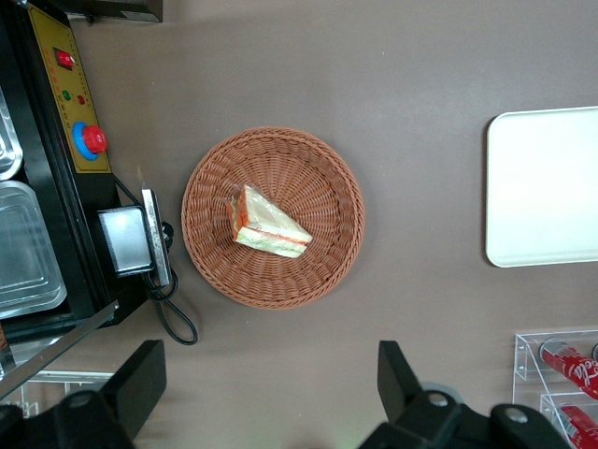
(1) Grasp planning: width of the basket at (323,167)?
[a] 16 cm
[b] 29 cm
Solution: b
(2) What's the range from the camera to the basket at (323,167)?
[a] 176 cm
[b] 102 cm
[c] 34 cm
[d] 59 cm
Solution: d
